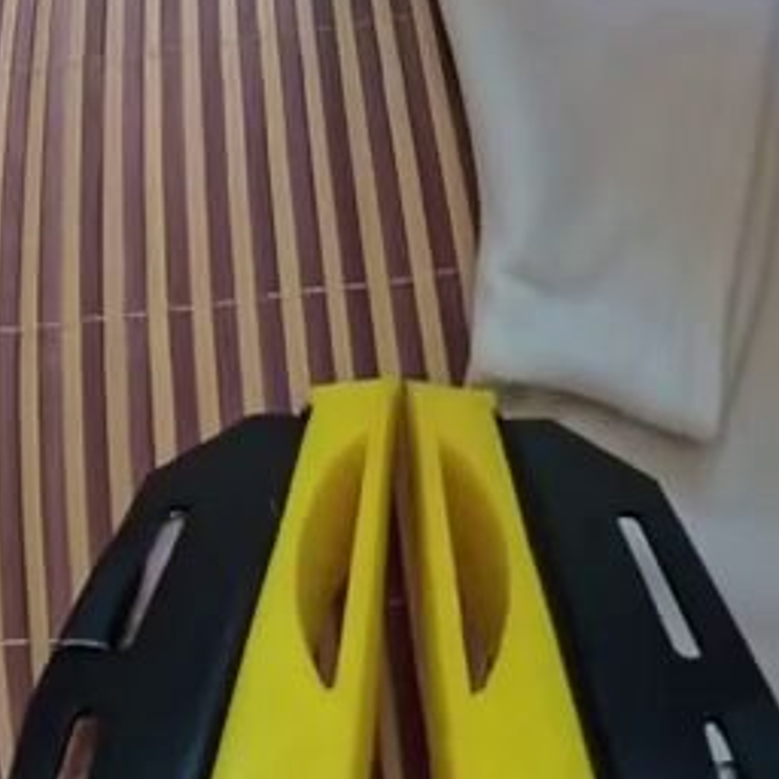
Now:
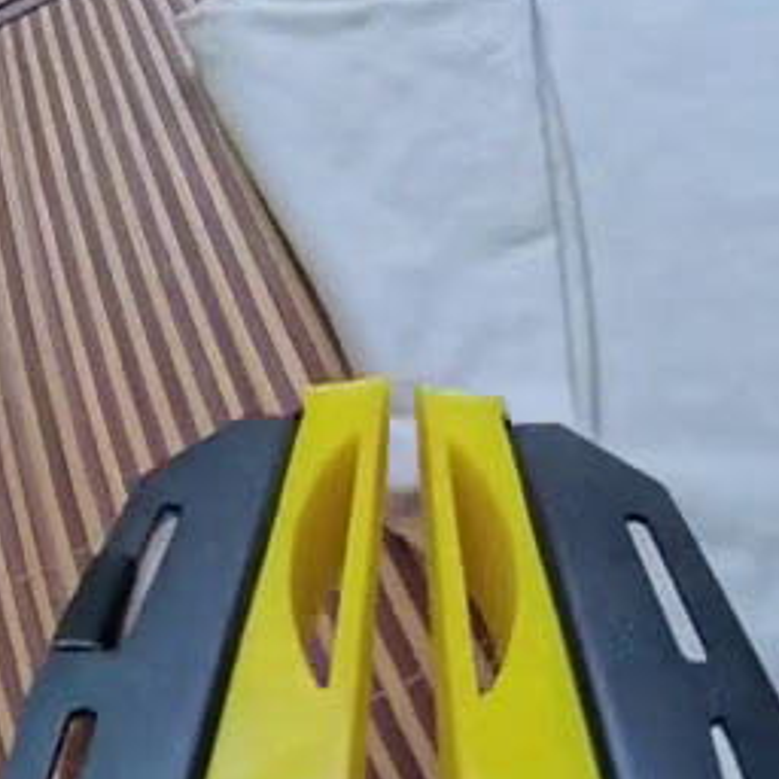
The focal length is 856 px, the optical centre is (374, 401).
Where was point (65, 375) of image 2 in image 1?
[126, 95]
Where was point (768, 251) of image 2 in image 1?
out of view
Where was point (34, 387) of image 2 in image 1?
[85, 98]
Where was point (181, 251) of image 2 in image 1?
out of view
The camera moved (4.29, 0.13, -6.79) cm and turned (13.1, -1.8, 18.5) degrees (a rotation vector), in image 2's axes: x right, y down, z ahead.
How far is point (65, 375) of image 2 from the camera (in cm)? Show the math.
In image 1: (126, 95)
Lens distortion: too large to triangulate
Depth by eye ≈ 41.5 cm
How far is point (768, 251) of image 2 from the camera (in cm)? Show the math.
In image 1: out of view, so can't triangulate
Depth by eye ≈ 37.0 cm
